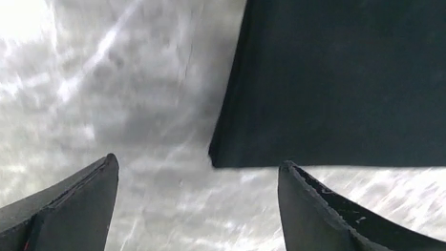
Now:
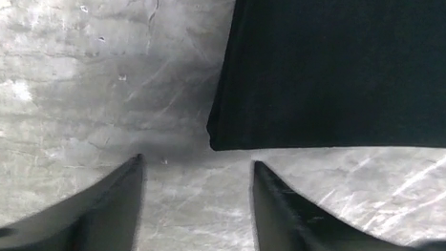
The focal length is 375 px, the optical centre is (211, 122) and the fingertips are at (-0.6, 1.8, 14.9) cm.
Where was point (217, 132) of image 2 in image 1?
[219, 159]
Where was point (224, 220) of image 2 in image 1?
[220, 231]
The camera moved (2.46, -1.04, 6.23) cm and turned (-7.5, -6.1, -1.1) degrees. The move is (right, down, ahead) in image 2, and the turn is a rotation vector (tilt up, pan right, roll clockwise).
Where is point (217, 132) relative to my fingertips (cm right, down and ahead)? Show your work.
Same point in image 1: (219, 159)
Lens distortion: small
Without the rotation = (219, 159) rotated by (7.5, 6.1, 1.1) degrees = (259, 110)
Shift in x = 259 - 217 = 42 px
Pixels from centre = 259 - 211 = 48 px
Depth = (focal length * move right - pixels from centre * move ahead) / shift = (375 * 2.46 - 48 * 6.23) / 42 = (922.5 - 299.04) / 42 = 623.46 / 42 = 14.8 cm
Right of the camera = (x - centre x) * depth / focal length = (217 - 211) * 14.8 / 375 = 0.2 cm
Down from the camera = (y - centre y) * depth / focal length = (132 - 122) * 14.8 / 375 = 0.4 cm
Offset = (right, down, depth) - fingertips = (0.2, 0.4, 14.8) - (-0.6, 1.8, 14.9) = (0.8, -1.4, -0.1) cm
Between the fingers? maybe
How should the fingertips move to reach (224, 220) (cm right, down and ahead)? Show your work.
Same point in image 1: (220, 231)
Lens distortion: small
Without the rotation = (220, 231) rotated by (7.5, 6.1, 1.1) degrees = (258, 181)
Shift in y = 181 - 220 = -39 px
Pixels from centre = 181 - 122 = 59 px
Depth = (focal length * move down - pixels from centre * move ahead) / shift = (375 * (-1.04) - 59 * 6.23) / (-39) = (-390 - 367.57) / (-39) = -757.57 / (-39) = 19.4 cm
Right of the camera = (x - centre x) * depth / focal length = (224 - 211) * 19.4 / 375 = 0.7 cm
Down from the camera = (y - centre y) * depth / focal length = (220 - 122) * 19.4 / 375 = 5.1 cm
Offset = (right, down, depth) - fingertips = (0.7, 5.1, 19.4) - (-0.6, 1.8, 14.9) = (1.3, 3.3, 4.5) cm
Between the fingers? no
